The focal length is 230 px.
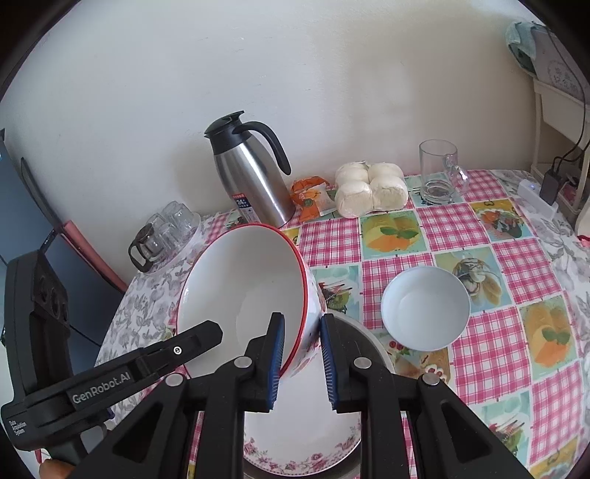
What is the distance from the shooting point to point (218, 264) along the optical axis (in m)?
0.17

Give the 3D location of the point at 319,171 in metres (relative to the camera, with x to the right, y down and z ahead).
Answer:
(0.055, -0.235, 0.570)

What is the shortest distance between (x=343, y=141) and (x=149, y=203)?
73.7 cm

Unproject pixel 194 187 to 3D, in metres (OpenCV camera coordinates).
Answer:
(-0.341, -0.236, 0.657)

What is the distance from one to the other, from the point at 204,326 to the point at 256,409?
0.09 metres

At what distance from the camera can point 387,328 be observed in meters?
0.24

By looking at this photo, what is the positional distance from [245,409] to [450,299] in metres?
0.28

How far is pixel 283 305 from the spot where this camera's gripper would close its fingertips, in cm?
4.2

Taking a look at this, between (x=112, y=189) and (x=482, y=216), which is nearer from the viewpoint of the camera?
(x=482, y=216)

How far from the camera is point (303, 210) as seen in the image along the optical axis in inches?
18.66

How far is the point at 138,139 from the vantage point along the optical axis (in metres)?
0.52

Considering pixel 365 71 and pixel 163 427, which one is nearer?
pixel 163 427

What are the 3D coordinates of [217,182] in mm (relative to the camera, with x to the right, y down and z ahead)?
(-251, -237, 636)

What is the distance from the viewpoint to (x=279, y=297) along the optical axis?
173 mm

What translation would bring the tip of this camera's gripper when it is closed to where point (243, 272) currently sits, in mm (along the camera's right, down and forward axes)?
(-47, -26, 52)

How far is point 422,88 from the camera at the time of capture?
1.138 ft

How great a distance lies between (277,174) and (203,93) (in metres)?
0.31

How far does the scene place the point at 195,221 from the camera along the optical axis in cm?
66.6

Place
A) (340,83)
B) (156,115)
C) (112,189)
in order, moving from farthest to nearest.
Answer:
1. (112,189)
2. (156,115)
3. (340,83)

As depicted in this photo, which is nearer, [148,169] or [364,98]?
[364,98]

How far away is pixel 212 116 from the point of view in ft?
1.57

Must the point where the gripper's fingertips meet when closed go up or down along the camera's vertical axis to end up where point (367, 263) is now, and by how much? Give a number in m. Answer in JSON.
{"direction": "up", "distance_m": 0.030}

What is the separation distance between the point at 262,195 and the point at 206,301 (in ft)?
1.11

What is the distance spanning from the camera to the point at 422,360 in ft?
0.79

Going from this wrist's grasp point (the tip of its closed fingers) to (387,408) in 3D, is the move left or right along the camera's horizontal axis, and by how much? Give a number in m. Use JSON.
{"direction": "right", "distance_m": 0.026}

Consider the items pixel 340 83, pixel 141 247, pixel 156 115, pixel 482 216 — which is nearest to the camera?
pixel 482 216

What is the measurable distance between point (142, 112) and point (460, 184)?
846mm
